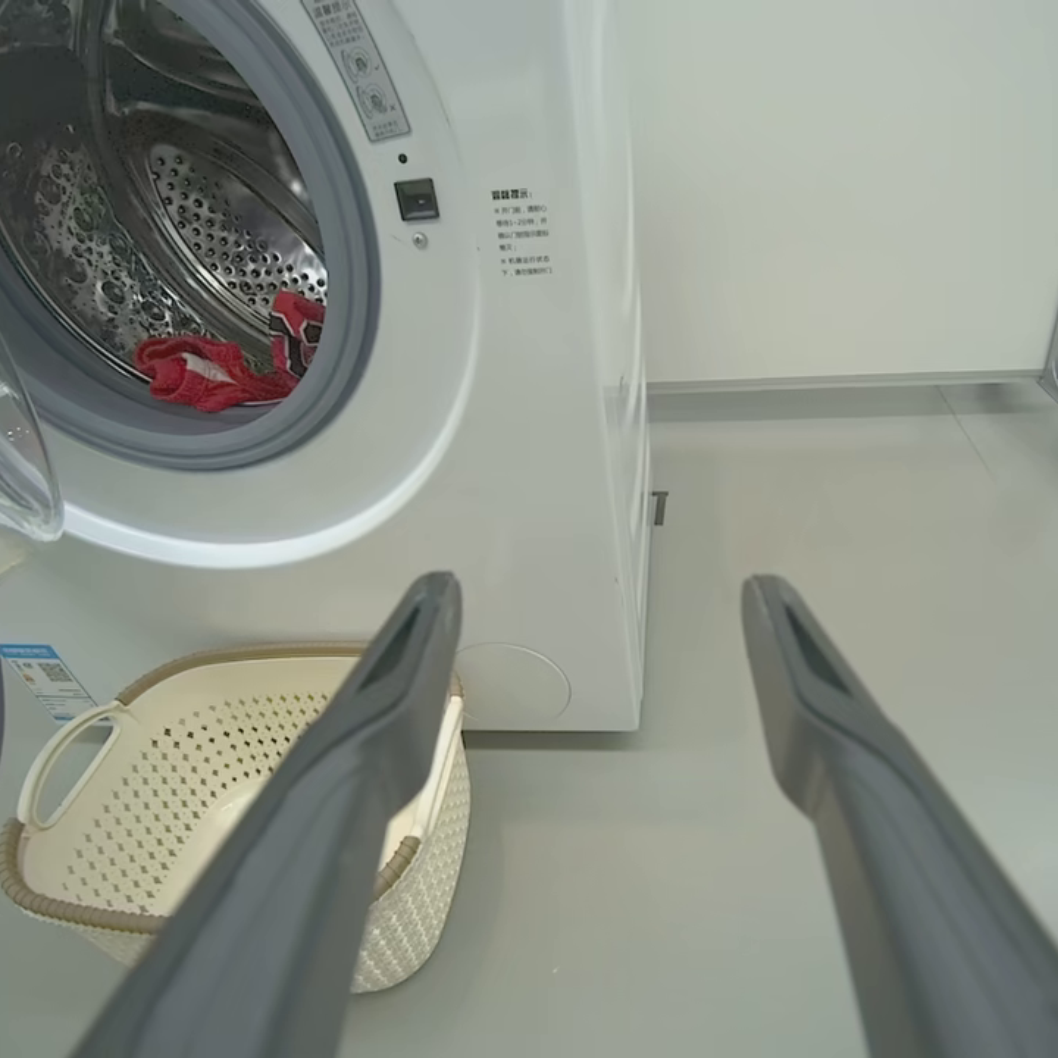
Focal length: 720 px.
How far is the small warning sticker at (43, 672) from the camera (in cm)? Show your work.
Physical span: about 8.6 cm
Opposite edges: (20, 644), (78, 713)
Span in pixels = sqrt((78 - 20)^2 + (713 - 644)^2) = 90 px
Distance from the camera = focal length * physical span / span in pixels = 720 * 8.6 / 90 = 68.8 cm
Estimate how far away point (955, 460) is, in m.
0.970
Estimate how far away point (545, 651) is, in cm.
56.8
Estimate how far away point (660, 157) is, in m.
0.890
